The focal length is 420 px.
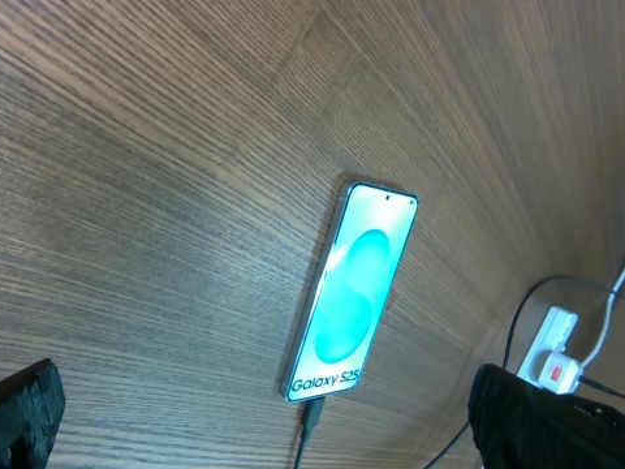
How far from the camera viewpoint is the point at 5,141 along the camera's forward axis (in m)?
0.130

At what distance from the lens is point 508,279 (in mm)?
463

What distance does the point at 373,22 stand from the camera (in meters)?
0.223

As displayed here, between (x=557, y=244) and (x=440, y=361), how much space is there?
23.0 centimetres

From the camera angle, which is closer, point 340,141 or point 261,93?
point 261,93

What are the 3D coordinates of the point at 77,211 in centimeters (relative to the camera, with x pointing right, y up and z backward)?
(-8.9, 0.9, -15.3)

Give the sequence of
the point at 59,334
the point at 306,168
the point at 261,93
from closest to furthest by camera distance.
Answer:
the point at 59,334 < the point at 261,93 < the point at 306,168

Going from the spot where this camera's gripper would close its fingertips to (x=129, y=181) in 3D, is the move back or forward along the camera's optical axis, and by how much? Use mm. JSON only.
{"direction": "forward", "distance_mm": 68}

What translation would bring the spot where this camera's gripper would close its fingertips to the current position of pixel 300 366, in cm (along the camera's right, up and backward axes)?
(0.2, -4.8, -16.9)

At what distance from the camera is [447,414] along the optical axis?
47.6 cm

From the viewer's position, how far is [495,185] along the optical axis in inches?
14.69

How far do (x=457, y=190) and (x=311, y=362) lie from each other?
173mm

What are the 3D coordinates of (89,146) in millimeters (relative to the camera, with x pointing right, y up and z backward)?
(-83, 33, -148)

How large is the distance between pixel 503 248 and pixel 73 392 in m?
0.387

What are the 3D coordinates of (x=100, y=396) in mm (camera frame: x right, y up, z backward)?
(-97, -74, -184)

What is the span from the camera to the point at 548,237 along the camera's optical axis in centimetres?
50.1

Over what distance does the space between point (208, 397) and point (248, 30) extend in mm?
187

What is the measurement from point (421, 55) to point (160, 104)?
16.5cm

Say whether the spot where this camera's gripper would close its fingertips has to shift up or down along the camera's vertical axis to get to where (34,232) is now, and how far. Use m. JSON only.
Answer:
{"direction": "up", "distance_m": 0.035}

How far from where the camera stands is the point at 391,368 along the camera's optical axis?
356 mm

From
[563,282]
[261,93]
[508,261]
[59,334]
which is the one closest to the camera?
[59,334]

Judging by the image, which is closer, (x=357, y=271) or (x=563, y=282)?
(x=357, y=271)

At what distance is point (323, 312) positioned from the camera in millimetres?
260

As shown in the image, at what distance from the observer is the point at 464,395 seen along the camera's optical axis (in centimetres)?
48.9

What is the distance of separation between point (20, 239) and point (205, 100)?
89 millimetres

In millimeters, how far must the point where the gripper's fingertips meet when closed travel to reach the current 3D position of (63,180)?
110
